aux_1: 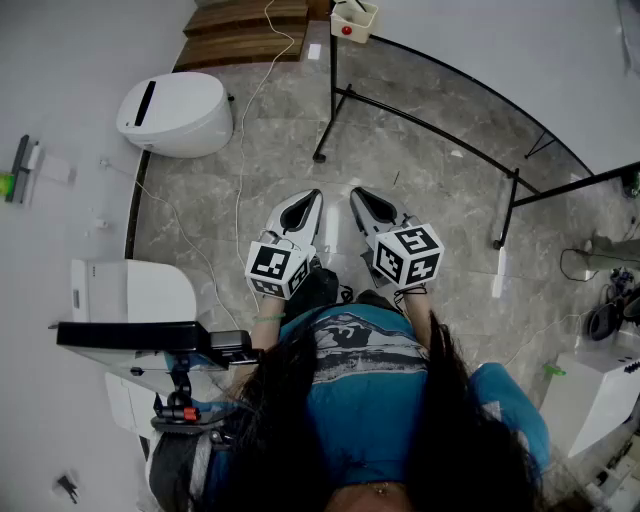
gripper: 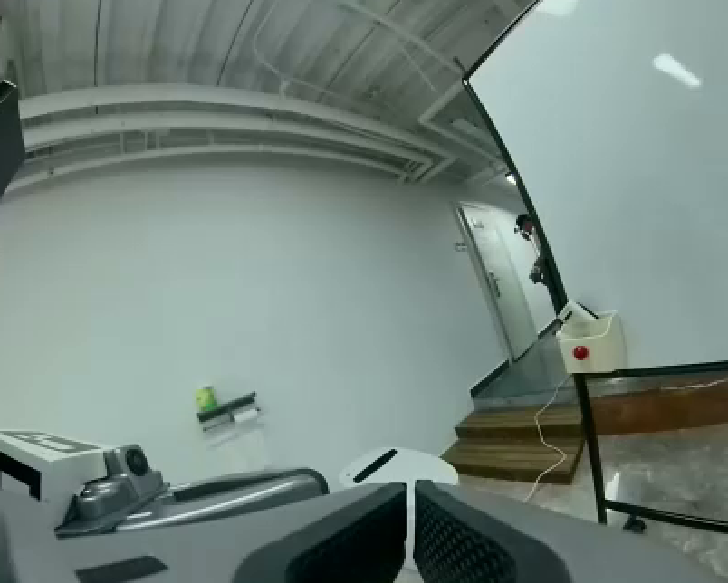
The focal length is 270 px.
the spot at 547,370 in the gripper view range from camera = 210 centimetres
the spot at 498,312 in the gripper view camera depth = 290 centimetres
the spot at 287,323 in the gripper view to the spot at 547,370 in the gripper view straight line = 226 centimetres
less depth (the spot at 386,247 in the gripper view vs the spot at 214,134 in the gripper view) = The spot at 214,134 in the gripper view
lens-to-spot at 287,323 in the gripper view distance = 155 centimetres
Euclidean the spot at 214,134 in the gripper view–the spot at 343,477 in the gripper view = 210 centimetres
